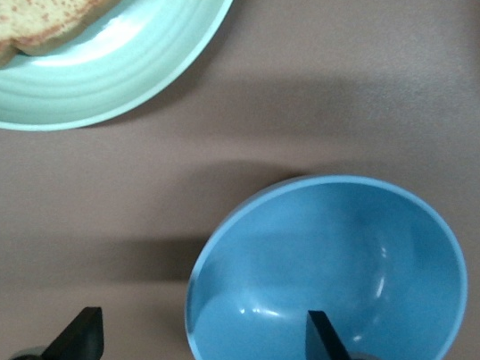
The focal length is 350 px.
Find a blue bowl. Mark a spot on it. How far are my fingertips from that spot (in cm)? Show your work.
Where the fingertips would meet: pixel (205, 328), depth: about 16.4 cm
Blue bowl: pixel (351, 247), depth: about 20.6 cm
Ahead = object depth - fingertip depth = 20.6 - 16.4 = 4.2 cm
Right of the fingertips: about 8.5 cm
Down from the fingertips: about -3.2 cm
Distance = sqrt(ahead^2 + right^2 + down^2) = sqrt(4.2^2 + 8.5^2 + (-3.2)^2) = 10.0 cm
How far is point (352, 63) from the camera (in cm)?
18.3
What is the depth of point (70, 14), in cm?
14.7
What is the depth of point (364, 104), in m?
0.189
